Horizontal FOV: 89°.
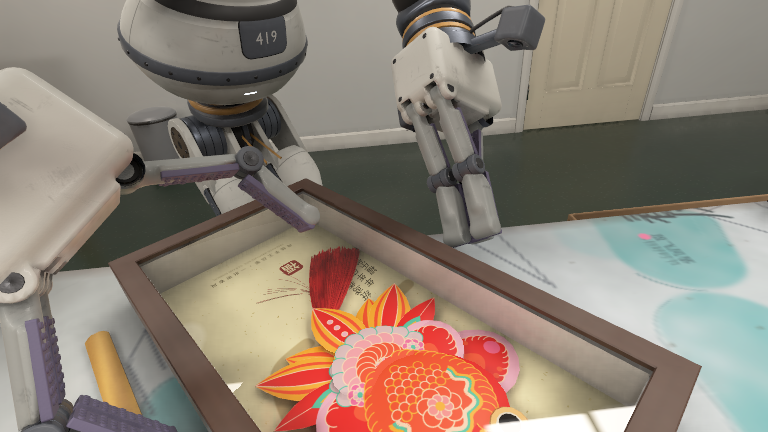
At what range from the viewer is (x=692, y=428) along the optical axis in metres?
0.20

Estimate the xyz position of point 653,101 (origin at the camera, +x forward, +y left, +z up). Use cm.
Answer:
(251.6, -173.8, 73.8)

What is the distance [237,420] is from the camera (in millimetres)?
179

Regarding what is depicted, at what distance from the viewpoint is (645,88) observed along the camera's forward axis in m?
2.48

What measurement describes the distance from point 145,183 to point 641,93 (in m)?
3.00

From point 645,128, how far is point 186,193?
277.5 cm

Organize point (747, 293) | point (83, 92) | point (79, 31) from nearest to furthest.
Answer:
point (747, 293) < point (79, 31) < point (83, 92)

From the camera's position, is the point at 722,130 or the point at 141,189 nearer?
the point at 141,189

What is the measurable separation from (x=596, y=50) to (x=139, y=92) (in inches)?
106.31

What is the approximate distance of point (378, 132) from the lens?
247.7 cm

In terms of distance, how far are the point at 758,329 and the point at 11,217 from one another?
402 mm

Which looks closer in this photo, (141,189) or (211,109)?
(211,109)

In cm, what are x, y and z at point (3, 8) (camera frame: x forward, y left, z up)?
(199.2, 194.2, 105.9)

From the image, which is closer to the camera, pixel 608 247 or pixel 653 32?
pixel 608 247

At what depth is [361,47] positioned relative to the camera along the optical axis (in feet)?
7.29

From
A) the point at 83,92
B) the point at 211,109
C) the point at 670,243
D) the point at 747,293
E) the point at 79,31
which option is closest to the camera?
the point at 747,293

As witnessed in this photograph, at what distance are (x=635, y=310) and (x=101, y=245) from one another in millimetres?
2035

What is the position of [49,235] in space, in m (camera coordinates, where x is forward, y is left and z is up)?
(0.153, 0.131, -0.008)

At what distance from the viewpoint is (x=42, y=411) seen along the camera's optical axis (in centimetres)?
14.4

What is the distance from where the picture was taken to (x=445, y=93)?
0.28m

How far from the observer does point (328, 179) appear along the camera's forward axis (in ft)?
7.02

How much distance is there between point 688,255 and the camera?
1.044ft

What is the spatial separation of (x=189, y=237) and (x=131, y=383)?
11.1cm
